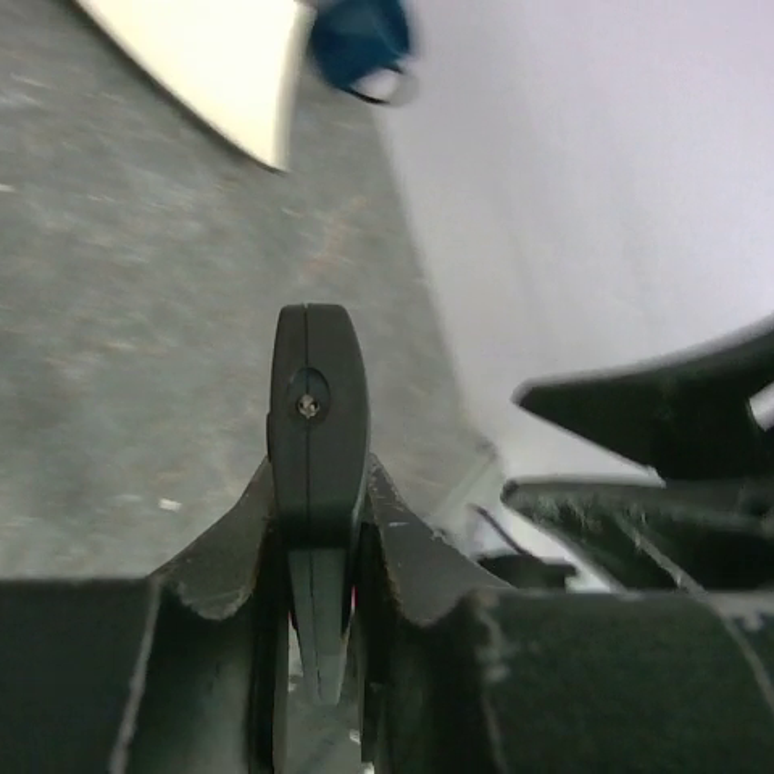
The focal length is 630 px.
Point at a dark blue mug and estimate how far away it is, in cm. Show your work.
Location: (360, 36)
Endpoints: (312, 52), (410, 52)
Apparent span = 410 − 312 = 98 px
Real span ≈ 9.8 cm
Distance = focal length × real span / apparent span = 630 × 9.8 / 98 = 63.0 cm
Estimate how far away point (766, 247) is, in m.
0.616
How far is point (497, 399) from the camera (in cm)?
79.4
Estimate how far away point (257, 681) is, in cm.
7.3
